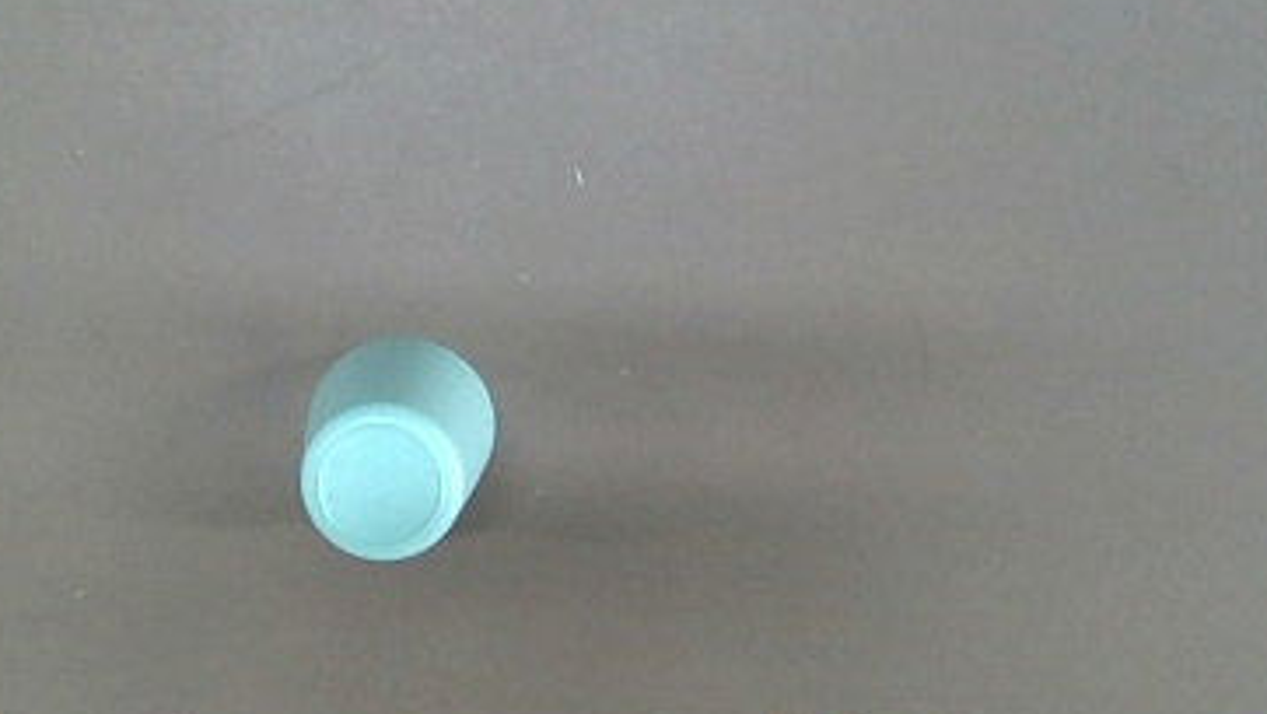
Operator: What's the grasp width for the light blue cup at pixel [404, 411]?
Robot: 0.065 metres.
Operator: How far away from the viewer does the light blue cup at pixel [404, 411] sit?
Robot: 0.459 metres.
